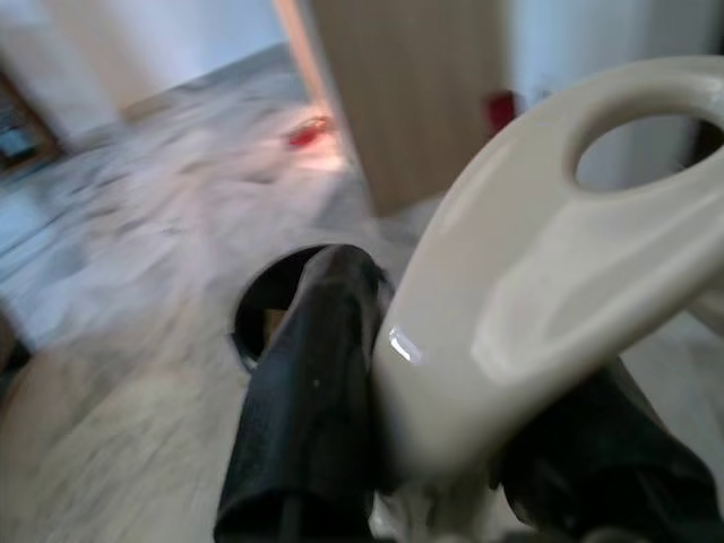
Operator: Depth estimate for the surface at (714, 244), please.
Robot: 0.062 m.
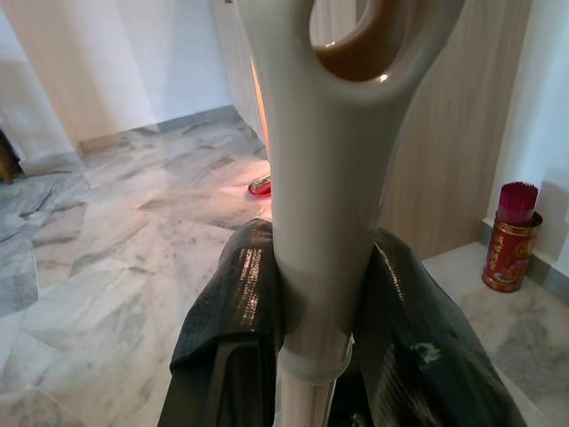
Operator: Depth estimate for the cream broom handle near (320, 221), please.
Robot: 0.062 m.
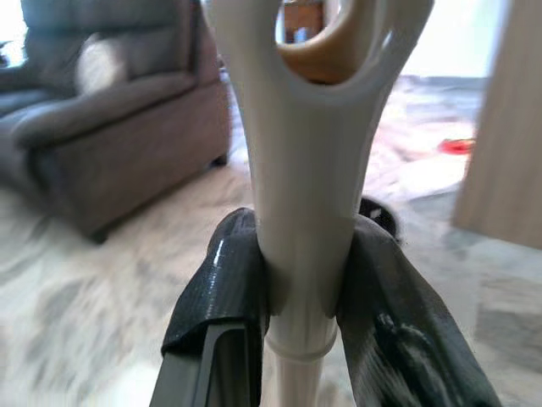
Operator: Depth estimate for the broom handle near (308, 170), please.
Robot: 0.059 m.
